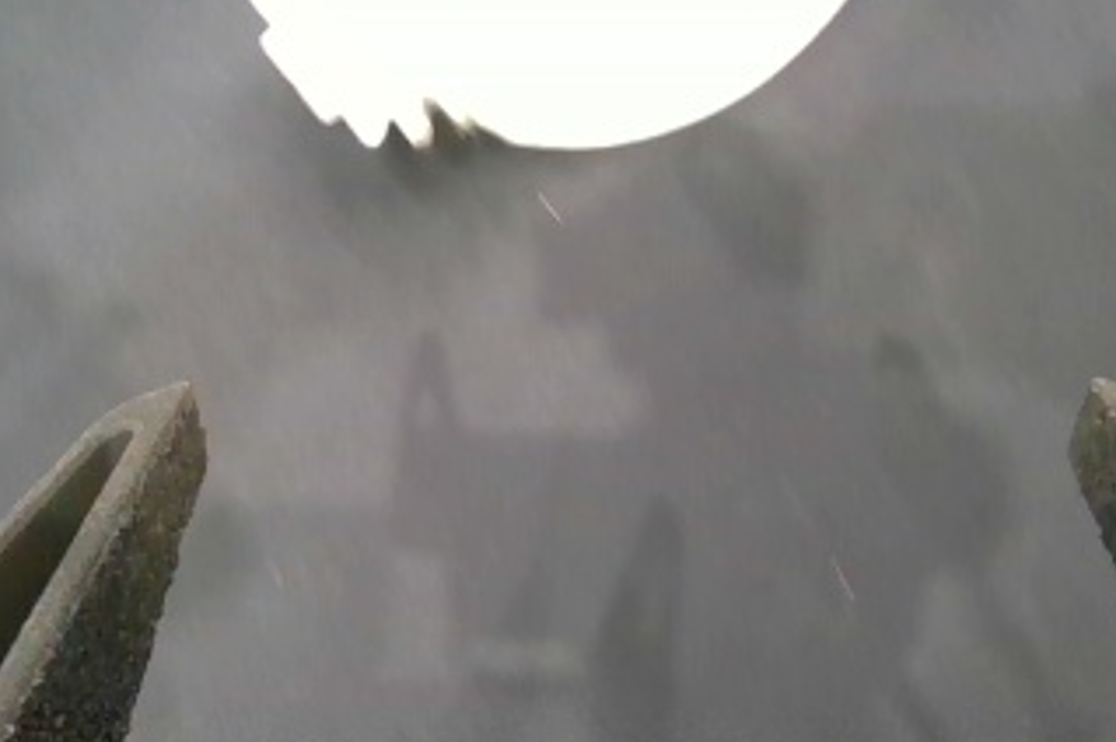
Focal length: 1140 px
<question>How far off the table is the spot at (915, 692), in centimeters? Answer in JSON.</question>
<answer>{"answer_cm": 0.0}</answer>
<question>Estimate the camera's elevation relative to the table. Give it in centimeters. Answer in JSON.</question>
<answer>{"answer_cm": 26.0}</answer>
